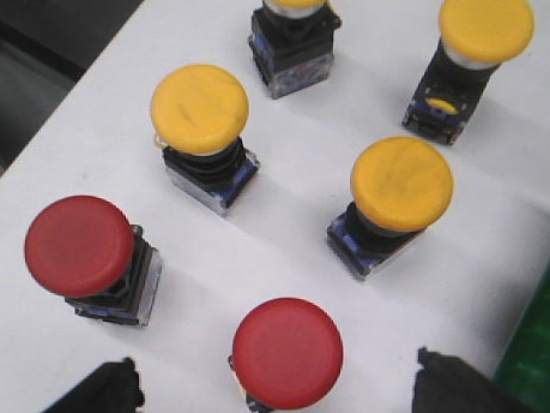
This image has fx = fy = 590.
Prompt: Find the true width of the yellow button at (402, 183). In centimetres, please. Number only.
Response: 3.7

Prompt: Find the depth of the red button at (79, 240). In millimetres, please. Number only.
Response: 211

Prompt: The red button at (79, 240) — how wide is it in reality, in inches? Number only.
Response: 1.5

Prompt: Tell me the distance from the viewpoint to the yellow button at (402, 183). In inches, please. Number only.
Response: 8.6

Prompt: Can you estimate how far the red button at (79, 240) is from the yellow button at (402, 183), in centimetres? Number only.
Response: 11.9

